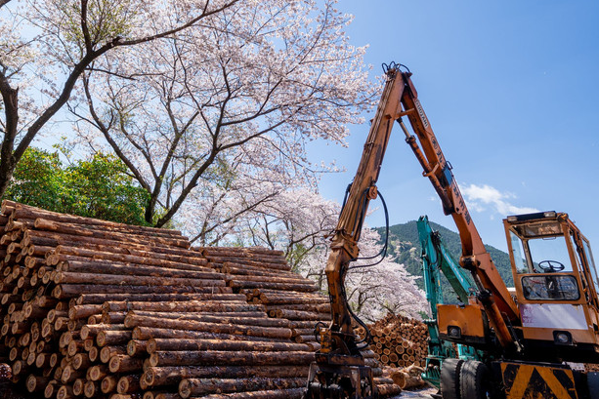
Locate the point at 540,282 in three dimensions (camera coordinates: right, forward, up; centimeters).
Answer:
(411, 864, -139)

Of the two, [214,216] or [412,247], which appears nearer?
[214,216]

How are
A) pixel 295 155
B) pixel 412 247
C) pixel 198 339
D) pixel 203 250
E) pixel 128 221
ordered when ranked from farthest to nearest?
1. pixel 412 247
2. pixel 295 155
3. pixel 128 221
4. pixel 203 250
5. pixel 198 339

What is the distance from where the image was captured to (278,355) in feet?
23.8

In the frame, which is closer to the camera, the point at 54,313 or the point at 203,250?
the point at 54,313

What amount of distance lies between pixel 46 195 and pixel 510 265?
11063mm

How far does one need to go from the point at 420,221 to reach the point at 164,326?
6.86m

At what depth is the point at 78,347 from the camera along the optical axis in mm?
5782

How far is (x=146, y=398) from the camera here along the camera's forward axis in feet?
17.3

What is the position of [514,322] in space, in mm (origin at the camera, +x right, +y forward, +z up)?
(3695, 8744, -2116)

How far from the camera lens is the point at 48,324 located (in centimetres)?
604

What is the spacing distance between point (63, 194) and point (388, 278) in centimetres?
1720

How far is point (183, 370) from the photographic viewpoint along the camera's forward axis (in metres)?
5.60

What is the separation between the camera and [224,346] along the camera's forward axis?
21.5 feet

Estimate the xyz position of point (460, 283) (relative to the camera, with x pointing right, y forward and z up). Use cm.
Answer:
(367, 1137, -191)

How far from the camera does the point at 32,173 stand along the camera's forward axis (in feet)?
38.0

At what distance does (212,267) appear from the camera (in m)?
10.0

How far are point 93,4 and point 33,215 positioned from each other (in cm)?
824

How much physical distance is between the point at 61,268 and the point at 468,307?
7.07m

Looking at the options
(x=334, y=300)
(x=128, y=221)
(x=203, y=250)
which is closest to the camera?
(x=334, y=300)

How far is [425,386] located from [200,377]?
30.2 feet

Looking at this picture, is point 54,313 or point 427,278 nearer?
point 54,313

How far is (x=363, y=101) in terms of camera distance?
15697mm
